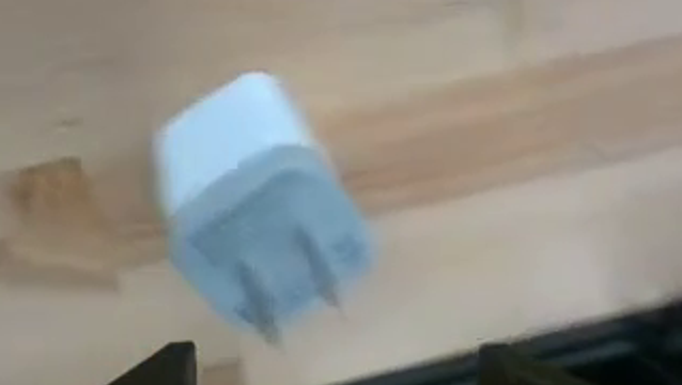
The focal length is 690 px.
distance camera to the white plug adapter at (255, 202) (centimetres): 11.9
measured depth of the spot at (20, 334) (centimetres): 16.5
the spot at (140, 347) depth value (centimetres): 17.9
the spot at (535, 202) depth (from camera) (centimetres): 18.9
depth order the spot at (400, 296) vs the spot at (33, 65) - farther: spot at (400, 296)
